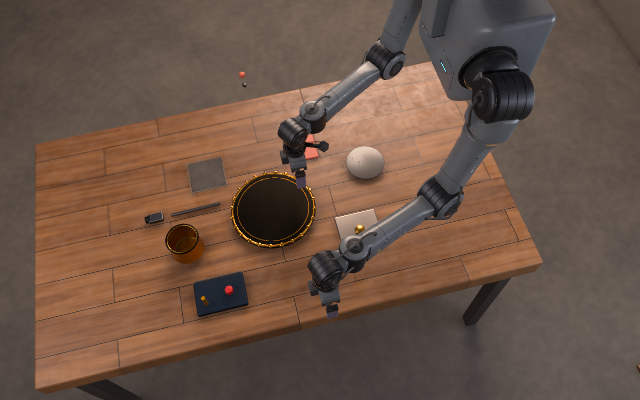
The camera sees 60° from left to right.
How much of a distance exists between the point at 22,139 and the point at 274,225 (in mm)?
1931

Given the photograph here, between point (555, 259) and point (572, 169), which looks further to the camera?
point (572, 169)

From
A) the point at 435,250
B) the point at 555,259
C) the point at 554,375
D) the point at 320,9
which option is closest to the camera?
the point at 435,250

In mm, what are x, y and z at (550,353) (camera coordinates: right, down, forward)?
(995, 663, 2399)

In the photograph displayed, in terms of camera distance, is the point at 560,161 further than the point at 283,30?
No

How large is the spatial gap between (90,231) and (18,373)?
101.0 centimetres

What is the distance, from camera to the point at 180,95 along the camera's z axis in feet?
10.293

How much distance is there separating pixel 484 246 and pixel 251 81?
6.059 ft

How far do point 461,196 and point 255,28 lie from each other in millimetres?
2346

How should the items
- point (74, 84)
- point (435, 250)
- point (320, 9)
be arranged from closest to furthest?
point (435, 250) < point (74, 84) < point (320, 9)

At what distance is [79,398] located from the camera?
236.4 cm

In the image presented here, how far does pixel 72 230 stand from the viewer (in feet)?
6.146

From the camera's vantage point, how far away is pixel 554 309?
2.491 m

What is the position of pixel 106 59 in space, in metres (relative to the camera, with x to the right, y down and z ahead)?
(-1.261, -0.830, 3.283)

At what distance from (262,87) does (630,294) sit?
2.129m

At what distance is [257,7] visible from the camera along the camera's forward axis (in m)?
3.455

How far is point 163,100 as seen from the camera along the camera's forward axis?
3.123m

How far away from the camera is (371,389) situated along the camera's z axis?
2.348m

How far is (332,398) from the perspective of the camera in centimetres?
233.5

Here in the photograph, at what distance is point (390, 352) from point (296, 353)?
1.345ft

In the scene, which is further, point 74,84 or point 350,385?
point 74,84

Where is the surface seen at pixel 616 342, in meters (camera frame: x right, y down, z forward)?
(1.288, 0.619, 2.414)

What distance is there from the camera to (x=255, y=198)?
6.192 ft
